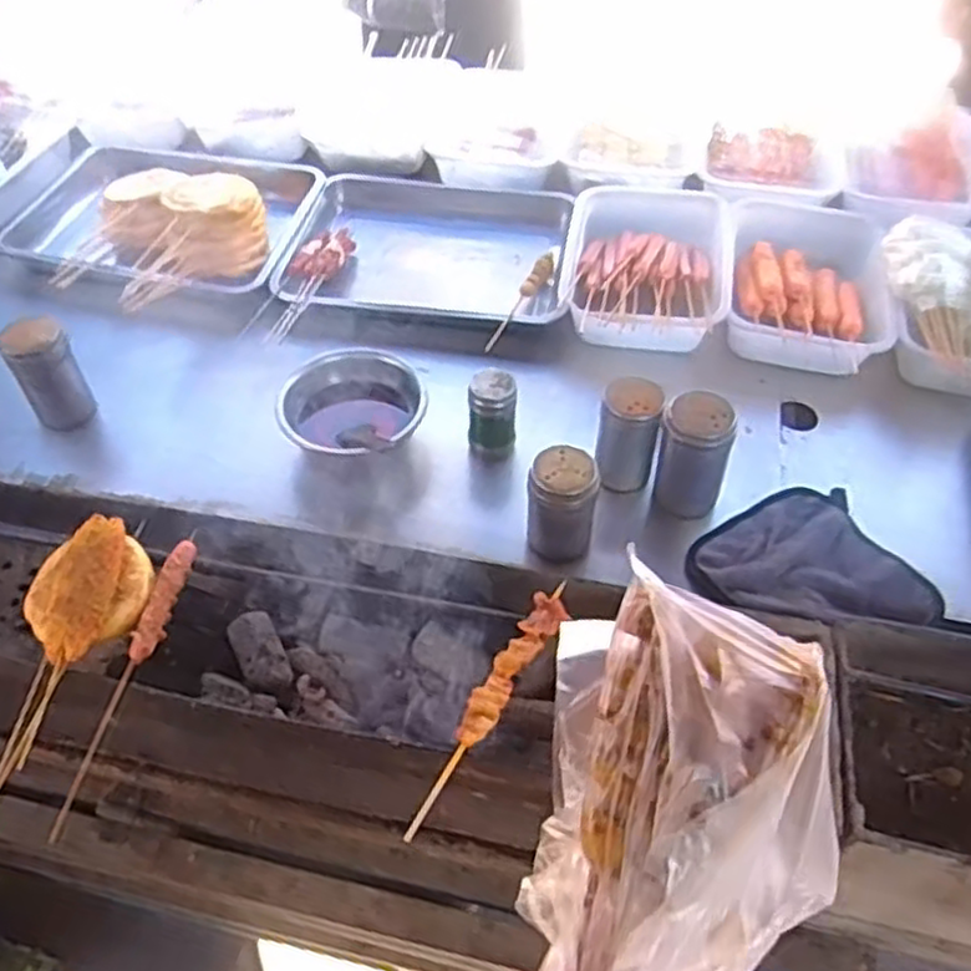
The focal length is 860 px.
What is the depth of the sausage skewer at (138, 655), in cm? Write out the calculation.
Opposite edges: (191, 539), (54, 843)
Physical span ≈ 29.7 cm
Apparent span = sqrt((191 - 54)^2 + (843 - 539)^2) = 333 px
Depth = focal length * physical span / apparent span = 860 * 29.7 / 333 = 76.7 cm
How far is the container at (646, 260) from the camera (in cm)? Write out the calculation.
Opposite edges: (559, 273), (733, 273)
Physical span ≈ 21.6 cm
Apparent span = 733 - 559 = 174 px
Depth = focal length * physical span / apparent span = 860 * 21.6 / 174 = 106.8 cm
